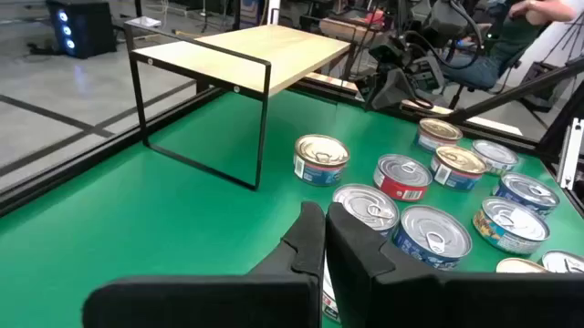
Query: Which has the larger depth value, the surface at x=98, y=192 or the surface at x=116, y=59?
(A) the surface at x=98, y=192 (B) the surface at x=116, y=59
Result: B
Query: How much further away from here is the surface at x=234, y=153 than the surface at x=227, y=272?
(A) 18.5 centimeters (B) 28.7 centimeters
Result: A
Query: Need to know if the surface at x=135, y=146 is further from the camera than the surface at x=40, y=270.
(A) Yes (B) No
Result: A
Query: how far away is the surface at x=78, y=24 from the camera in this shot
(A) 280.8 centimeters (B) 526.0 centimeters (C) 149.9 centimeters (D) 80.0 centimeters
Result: A
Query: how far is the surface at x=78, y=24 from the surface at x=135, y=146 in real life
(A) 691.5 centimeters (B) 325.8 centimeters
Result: B
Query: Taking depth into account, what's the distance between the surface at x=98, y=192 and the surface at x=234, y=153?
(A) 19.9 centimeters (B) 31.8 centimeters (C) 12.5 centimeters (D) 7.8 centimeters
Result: A
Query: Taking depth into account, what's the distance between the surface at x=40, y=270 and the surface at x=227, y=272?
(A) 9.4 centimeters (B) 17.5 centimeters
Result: B
